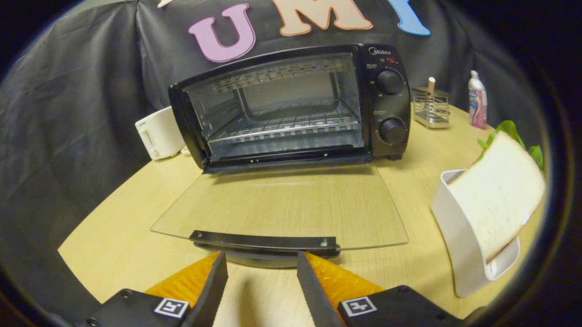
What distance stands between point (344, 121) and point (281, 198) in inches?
6.83

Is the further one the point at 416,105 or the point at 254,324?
the point at 416,105

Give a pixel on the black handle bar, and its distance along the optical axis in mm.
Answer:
(263,242), 146 mm

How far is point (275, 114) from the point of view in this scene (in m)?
0.440

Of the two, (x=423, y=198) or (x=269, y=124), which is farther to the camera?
(x=269, y=124)

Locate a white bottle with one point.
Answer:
(477,101)

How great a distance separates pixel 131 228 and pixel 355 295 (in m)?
0.354

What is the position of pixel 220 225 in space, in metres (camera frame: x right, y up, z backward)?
(-0.086, -0.088, -0.219)

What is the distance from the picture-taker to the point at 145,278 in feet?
0.467

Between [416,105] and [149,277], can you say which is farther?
[416,105]

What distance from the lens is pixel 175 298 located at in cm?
6.1

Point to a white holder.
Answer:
(468, 243)

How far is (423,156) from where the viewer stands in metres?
0.278

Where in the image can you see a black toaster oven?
[299,107]

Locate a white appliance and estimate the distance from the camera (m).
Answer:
[159,132], 0.473 m

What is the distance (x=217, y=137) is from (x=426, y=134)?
1.422ft

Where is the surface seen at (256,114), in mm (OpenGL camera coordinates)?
(-81, 138, -454)

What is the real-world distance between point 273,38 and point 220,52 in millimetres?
235

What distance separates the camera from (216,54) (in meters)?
0.659

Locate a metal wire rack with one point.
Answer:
(431,109)

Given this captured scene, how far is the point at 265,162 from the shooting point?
292 mm

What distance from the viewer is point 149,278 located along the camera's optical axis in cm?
14.3

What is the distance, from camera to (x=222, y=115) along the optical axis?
346 millimetres
